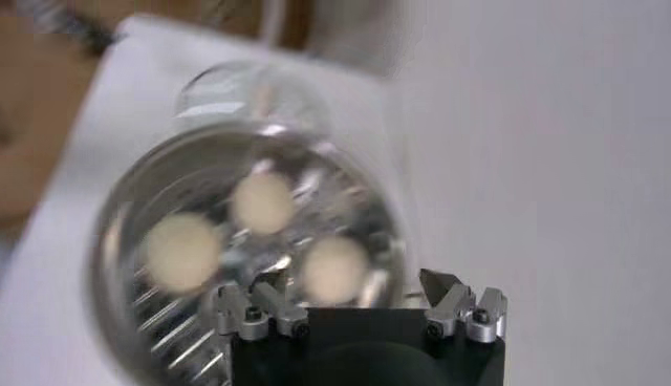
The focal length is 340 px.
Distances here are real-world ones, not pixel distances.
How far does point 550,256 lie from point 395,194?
0.338 m

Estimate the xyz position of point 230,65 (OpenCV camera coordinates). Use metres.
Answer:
(-0.229, -0.270, 0.716)

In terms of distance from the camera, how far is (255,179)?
389 mm

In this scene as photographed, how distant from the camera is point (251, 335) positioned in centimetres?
14.1

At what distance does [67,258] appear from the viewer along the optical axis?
459 mm

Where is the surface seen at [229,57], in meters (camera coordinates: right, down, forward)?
(-0.234, -0.291, 0.726)

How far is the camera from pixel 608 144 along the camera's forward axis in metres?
0.341

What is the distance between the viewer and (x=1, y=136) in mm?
1206

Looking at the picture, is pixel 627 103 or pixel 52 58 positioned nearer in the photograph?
pixel 627 103

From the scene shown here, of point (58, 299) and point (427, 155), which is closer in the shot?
point (58, 299)

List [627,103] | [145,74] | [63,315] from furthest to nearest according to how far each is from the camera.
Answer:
[145,74] > [63,315] > [627,103]

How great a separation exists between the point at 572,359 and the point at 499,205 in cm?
19.8

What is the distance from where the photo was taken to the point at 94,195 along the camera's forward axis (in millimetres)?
510

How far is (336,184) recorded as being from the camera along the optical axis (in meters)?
0.439

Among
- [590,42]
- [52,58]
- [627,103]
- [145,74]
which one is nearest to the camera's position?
[627,103]

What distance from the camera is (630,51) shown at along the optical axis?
0.334 meters

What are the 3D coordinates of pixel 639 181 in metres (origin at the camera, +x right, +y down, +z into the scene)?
(0.274, -0.011, 0.311)

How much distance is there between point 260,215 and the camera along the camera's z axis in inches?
14.93

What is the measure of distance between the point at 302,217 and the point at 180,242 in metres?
0.148

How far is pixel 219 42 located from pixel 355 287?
2.063 feet

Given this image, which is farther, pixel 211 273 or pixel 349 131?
pixel 349 131

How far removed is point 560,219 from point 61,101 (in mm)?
1679

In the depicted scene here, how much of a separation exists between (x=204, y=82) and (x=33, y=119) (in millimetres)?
1055
